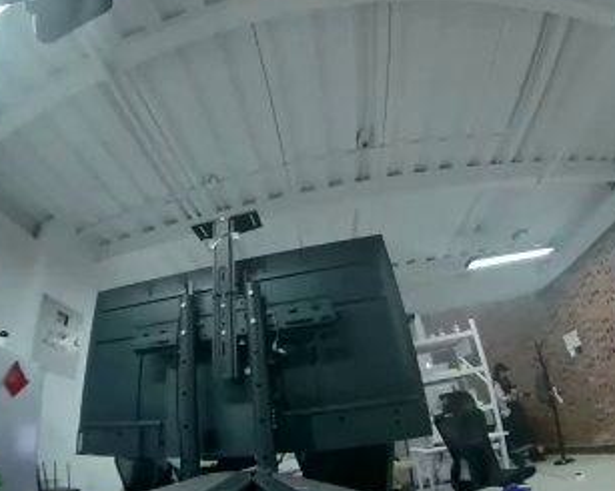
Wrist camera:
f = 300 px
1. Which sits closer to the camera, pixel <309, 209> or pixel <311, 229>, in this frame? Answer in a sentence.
Checking pixel <309, 209> against pixel <311, 229>, the one with less depth is pixel <309, 209>.
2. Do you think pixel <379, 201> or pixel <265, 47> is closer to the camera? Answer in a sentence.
In the comparison between pixel <379, 201> and pixel <265, 47>, the closer to the camera is pixel <265, 47>.
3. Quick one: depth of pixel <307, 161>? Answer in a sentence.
As far as I can tell, pixel <307, 161> is 8.7 ft from the camera.
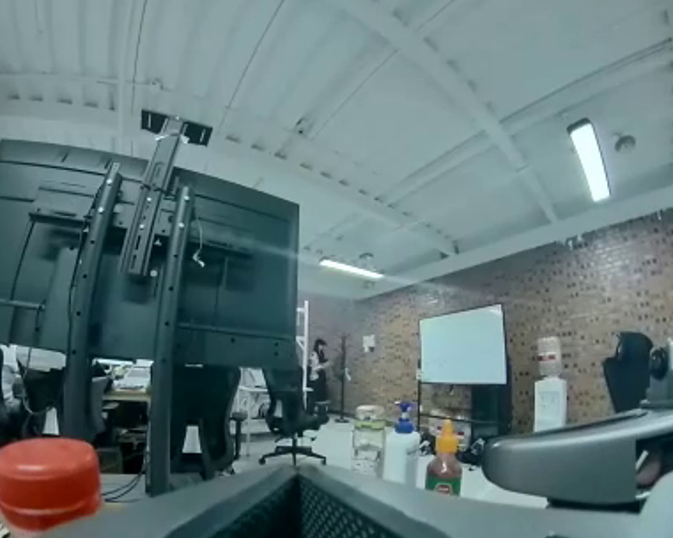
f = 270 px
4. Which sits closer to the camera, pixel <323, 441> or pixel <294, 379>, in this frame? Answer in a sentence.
Checking pixel <323, 441> against pixel <294, 379>, the one with less depth is pixel <294, 379>.
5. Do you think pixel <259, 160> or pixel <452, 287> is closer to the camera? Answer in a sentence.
In the comparison between pixel <259, 160> and pixel <452, 287>, the closer to the camera is pixel <259, 160>.
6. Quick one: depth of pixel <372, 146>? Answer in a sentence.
As far as I can tell, pixel <372, 146> is 9.0 ft from the camera.
